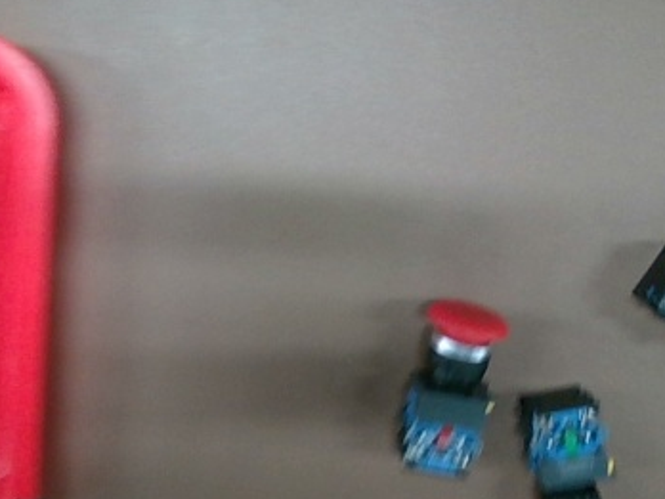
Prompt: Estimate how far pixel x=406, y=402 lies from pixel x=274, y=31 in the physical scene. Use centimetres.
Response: ~18.9 centimetres

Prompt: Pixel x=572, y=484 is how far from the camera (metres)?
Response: Roughly 0.360 metres.

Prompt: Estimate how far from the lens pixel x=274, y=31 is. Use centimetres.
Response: Approximately 33.9 centimetres.

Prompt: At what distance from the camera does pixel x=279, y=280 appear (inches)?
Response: Approximately 14.2 inches.

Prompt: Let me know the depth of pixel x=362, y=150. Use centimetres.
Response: Its depth is about 35.2 centimetres.

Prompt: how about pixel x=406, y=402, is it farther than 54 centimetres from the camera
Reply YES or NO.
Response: NO

